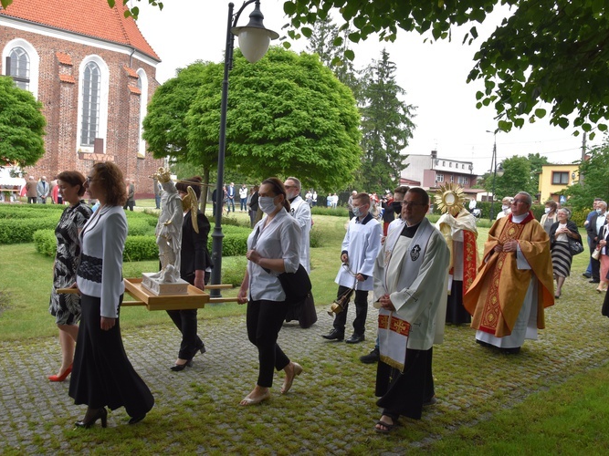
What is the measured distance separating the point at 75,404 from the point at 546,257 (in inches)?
230

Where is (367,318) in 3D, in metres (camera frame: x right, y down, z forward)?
(1.04, 1.49, 9.51)

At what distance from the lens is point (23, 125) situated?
1080 inches

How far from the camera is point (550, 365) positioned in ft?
23.4

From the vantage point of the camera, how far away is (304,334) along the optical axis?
26.7ft

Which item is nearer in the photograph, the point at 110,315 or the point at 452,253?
the point at 110,315

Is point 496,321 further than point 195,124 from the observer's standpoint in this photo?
No

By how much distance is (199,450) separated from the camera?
4278mm

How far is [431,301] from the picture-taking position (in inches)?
188

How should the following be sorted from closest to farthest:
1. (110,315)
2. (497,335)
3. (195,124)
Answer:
1. (110,315)
2. (497,335)
3. (195,124)

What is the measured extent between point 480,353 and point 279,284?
373cm

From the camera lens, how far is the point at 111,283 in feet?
14.2

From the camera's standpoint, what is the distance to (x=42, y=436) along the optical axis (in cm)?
438

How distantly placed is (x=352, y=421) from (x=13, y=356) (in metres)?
4.00

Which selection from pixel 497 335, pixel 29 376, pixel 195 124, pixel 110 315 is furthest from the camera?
pixel 195 124

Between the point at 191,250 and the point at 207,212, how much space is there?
27.3 metres

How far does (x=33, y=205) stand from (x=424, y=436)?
23.0 m

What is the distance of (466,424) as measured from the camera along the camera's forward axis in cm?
505

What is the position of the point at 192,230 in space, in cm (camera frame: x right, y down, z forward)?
(-124, 2, 638)

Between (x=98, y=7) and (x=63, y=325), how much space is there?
154ft

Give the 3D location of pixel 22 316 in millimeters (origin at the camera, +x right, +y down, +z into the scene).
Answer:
(-4161, 1299, 8507)

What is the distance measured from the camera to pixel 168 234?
5971 mm

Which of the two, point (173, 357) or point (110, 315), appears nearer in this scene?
point (110, 315)
